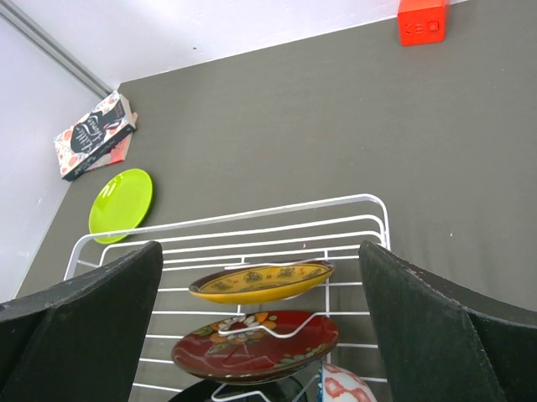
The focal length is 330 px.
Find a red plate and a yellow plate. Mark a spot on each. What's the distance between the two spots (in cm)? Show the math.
Red plate: at (252, 356), depth ~ 26.0 cm
Yellow plate: at (265, 284), depth ~ 30.6 cm
Gap across the image ~ 4.8 cm
Depth gap = 30.6 - 26.0 = 4.6 cm
Total distance = sqrt(gap across the image**2 + depth gap**2) = sqrt(4.8**2 + 4.6**2) = 6.6 cm
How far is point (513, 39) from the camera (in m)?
0.425
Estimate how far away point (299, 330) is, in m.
0.300
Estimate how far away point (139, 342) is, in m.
0.123
